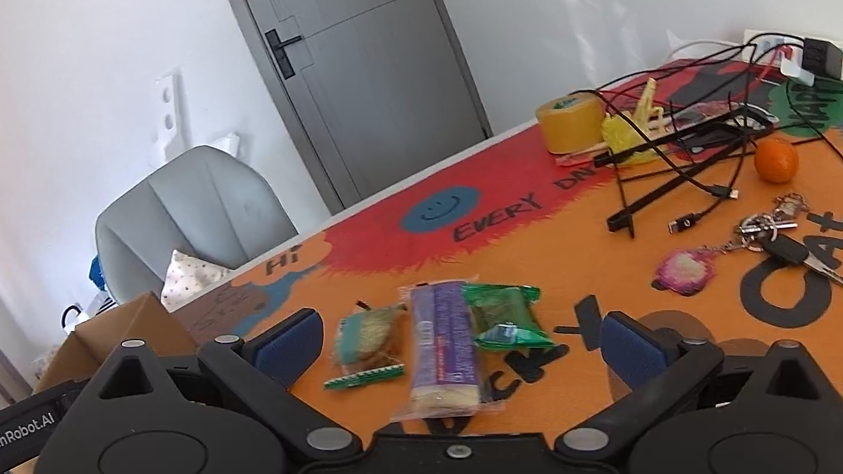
Moving the green foil packet over to the beige seed cake requires a horizontal shift in the frame to the left.
To get the green foil packet seen at (502, 314) to the position of the purple plastic snack bar seen at (444, 343), move it in camera terms 4 cm to the left, 2 cm down and 0 cm back.
